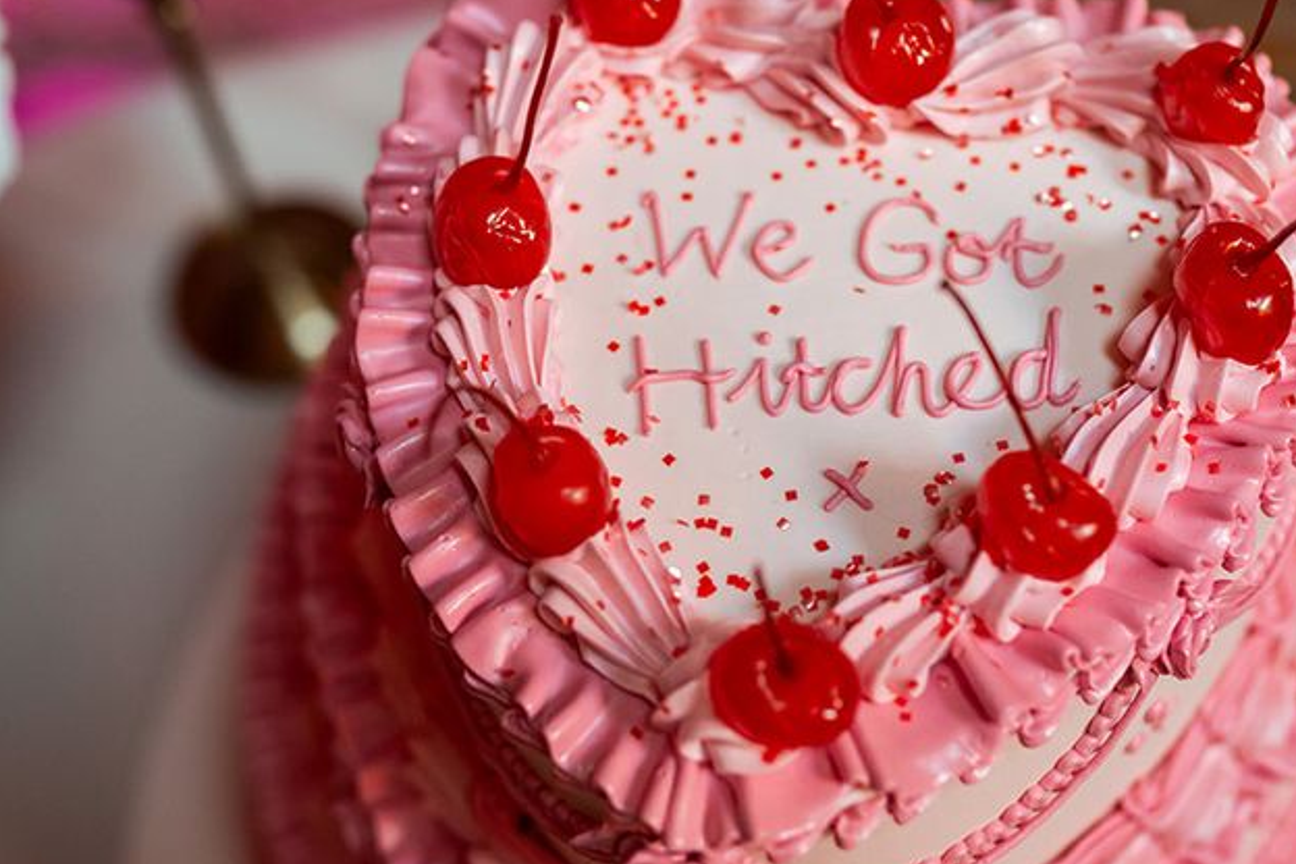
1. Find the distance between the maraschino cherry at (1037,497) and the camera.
440 millimetres
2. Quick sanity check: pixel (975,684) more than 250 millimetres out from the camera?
yes
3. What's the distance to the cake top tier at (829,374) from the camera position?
469 millimetres
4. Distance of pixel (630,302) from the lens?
479 millimetres
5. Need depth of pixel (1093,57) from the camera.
502 millimetres
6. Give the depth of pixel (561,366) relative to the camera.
472 millimetres
